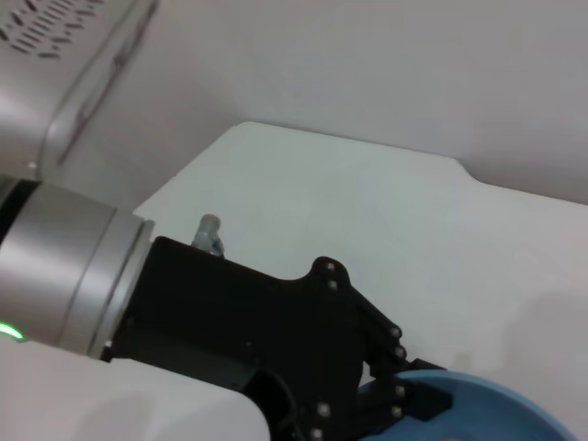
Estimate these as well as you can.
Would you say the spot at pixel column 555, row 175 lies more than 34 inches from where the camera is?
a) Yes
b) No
b) No
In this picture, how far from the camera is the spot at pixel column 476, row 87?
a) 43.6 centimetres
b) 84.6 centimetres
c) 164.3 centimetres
a) 43.6 centimetres
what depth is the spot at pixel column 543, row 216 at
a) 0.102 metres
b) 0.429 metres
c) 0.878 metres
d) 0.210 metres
b) 0.429 metres
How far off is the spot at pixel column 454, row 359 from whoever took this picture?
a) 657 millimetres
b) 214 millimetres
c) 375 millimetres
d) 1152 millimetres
c) 375 millimetres
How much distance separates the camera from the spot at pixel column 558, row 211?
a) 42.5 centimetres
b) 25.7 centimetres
a) 42.5 centimetres
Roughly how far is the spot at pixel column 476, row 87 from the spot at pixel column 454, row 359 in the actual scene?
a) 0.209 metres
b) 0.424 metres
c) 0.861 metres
a) 0.209 metres
